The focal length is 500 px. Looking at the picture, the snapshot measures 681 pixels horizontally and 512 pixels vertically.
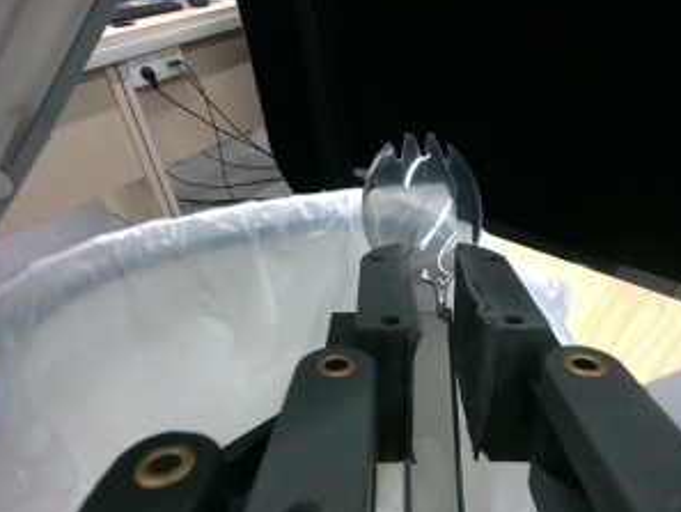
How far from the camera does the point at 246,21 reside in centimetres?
144.0

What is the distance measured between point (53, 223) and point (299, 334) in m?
2.09

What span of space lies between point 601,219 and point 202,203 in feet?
4.71

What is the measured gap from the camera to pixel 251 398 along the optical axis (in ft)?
0.97

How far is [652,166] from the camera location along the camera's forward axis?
0.97 meters

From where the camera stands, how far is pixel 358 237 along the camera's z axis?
24.0cm

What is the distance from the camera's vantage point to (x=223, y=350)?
27.9 centimetres

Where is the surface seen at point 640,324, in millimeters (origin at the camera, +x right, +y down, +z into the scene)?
(288, 66, 450)

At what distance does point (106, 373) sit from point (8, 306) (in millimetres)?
54

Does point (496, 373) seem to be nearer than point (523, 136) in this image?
Yes

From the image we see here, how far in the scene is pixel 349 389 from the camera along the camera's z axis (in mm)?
66

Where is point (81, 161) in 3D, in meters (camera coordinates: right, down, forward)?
(-0.757, -0.278, 1.541)

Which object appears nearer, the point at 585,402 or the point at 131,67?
the point at 585,402

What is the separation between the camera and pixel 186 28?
1.54 meters

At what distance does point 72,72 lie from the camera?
0.655ft

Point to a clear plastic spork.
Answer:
[425, 205]

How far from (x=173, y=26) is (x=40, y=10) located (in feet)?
5.08

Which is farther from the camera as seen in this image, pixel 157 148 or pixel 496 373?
pixel 157 148
